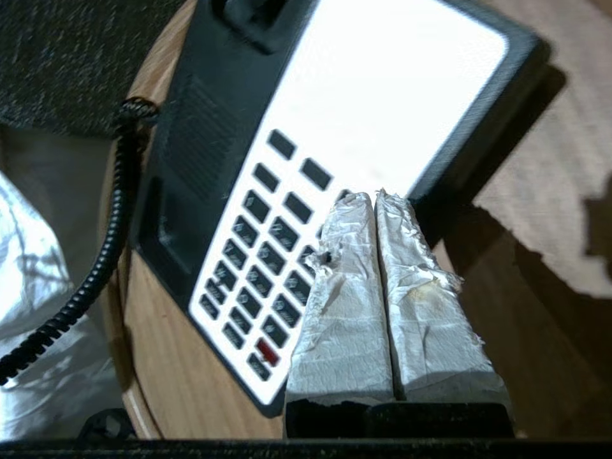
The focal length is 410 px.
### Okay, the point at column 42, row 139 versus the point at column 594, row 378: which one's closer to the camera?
the point at column 594, row 378

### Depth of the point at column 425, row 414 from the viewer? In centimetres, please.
approximately 6.3 centimeters

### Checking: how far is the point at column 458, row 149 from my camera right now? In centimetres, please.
approximately 13.7 centimeters

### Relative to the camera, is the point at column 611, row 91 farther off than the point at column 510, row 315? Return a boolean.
false

